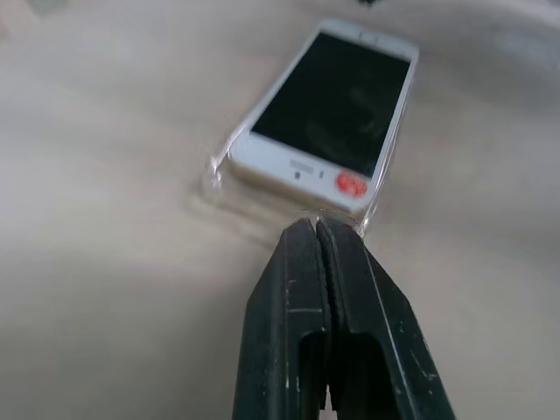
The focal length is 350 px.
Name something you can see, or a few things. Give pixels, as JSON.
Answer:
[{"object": "clear case", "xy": [218, 174]}]

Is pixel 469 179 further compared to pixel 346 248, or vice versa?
pixel 469 179

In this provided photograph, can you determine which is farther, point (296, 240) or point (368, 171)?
point (368, 171)

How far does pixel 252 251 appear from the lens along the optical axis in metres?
0.107

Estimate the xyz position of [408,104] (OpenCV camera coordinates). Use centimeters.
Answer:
(5.8, -4.9, 15.9)

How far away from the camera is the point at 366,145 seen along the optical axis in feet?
0.436

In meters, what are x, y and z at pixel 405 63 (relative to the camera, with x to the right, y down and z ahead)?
(0.063, -0.075, 0.175)

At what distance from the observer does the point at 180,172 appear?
119 millimetres

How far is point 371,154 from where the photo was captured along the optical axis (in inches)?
5.13

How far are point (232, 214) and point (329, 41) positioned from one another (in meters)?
0.115

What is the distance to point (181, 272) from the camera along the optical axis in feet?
0.324

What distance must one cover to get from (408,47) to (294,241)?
6.33 inches

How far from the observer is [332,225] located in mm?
83

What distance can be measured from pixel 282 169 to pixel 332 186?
18 millimetres

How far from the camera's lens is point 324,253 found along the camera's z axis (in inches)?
2.89

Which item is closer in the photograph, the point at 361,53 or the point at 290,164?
the point at 290,164

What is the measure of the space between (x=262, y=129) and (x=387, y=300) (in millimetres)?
85

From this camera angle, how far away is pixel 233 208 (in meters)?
0.115
